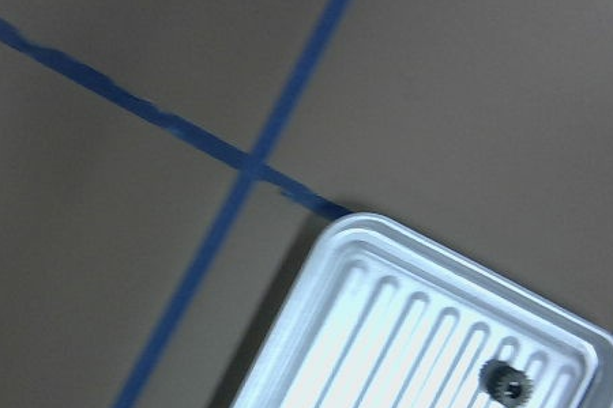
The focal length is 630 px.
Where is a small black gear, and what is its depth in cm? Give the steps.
Pixel: (508, 384)
Endpoints: (481, 371), (529, 397)
Apparent span = sqrt((529 - 481)**2 + (397 - 371)**2) = 55 px
Physical span ~ 3.2 cm
Distance = focal length * physical span / apparent span = 630 * 3.2 / 55 = 36.7 cm
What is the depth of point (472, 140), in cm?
35.3
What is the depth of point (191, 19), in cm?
32.7
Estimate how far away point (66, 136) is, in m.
0.323
